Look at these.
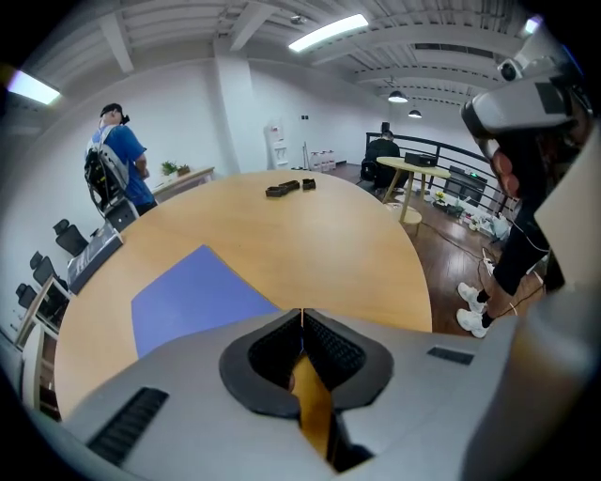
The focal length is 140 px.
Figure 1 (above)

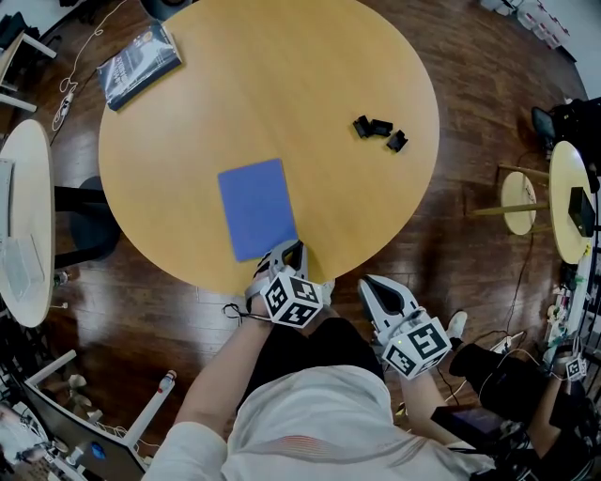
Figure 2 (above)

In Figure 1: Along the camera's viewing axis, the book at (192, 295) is 0.14 meters out.
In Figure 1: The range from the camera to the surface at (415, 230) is 1.35 meters.
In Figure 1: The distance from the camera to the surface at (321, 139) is 3.29 meters.
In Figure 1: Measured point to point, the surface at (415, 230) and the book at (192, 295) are 1.86 meters apart.
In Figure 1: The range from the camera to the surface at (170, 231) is 0.27 meters.
